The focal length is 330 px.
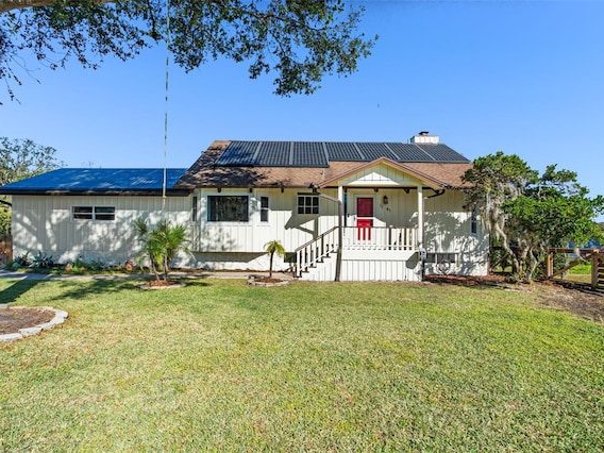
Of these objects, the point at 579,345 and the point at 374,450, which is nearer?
the point at 374,450

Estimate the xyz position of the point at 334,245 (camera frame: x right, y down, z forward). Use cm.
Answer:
(114, 65, 1166)

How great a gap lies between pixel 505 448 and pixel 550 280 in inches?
464

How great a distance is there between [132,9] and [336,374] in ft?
30.8

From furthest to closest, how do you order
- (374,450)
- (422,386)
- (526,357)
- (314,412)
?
(526,357), (422,386), (314,412), (374,450)

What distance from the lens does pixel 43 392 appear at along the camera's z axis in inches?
128

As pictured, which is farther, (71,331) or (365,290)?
(365,290)

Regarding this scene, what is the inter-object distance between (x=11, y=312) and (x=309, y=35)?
8977 millimetres

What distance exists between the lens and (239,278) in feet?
37.3

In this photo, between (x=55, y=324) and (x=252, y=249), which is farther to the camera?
(x=252, y=249)

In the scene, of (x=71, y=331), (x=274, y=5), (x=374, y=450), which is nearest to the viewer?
(x=374, y=450)

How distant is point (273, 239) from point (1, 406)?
33.1 ft

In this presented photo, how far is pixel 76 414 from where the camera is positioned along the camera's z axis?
2.89 m

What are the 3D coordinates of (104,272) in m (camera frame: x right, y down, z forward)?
(-7.28, 1.71, 12.22)

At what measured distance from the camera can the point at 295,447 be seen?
2.49 metres

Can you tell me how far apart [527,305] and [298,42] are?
868 cm

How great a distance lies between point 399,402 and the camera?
10.4 ft

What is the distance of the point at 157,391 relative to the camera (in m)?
3.31

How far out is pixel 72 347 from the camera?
4.51 meters

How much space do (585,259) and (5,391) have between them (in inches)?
536

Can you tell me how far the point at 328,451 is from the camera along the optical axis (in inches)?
96.9

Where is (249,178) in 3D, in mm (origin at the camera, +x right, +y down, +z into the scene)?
(-2033, -1869, 12806)

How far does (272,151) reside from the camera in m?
15.5
